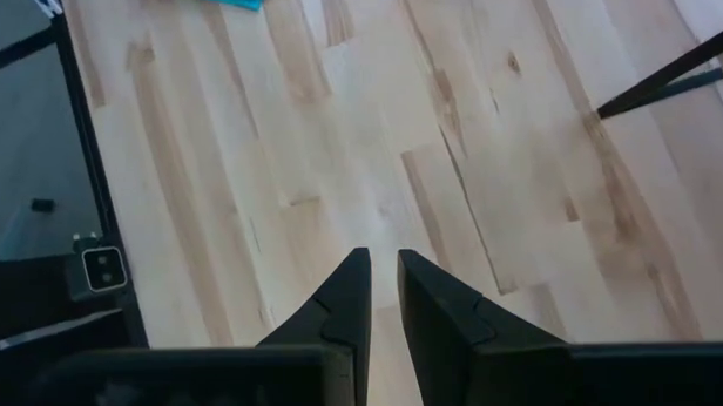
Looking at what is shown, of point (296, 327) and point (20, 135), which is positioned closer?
point (296, 327)

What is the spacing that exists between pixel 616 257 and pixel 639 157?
0.091 m

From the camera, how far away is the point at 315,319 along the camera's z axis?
0.066m

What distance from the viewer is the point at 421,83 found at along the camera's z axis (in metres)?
0.376

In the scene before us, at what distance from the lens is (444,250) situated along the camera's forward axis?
1.191ft

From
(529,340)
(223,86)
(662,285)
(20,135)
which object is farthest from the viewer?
(20,135)

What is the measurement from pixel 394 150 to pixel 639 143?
21.7cm

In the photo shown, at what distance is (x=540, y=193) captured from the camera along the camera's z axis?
13.82 inches

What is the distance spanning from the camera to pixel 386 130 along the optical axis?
1.244 feet

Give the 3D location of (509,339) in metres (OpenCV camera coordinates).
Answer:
(0.024, 0.022, 0.062)

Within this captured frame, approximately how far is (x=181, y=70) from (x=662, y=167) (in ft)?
1.599

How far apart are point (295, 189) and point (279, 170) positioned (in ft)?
0.085

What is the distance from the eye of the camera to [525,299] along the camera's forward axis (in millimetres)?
348

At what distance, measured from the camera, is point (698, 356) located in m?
0.037

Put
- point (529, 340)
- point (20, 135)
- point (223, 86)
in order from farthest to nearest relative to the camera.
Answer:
point (20, 135)
point (223, 86)
point (529, 340)

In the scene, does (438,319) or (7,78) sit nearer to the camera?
(438,319)

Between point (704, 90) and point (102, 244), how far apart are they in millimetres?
590

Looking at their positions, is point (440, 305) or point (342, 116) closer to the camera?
point (440, 305)

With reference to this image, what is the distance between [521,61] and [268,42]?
258mm

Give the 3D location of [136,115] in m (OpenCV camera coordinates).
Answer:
(-0.256, -0.099, 0.430)

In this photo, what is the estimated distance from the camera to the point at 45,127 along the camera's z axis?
1455mm

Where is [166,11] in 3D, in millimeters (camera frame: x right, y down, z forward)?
(-223, -219, 430)

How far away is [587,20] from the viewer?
0.352 metres
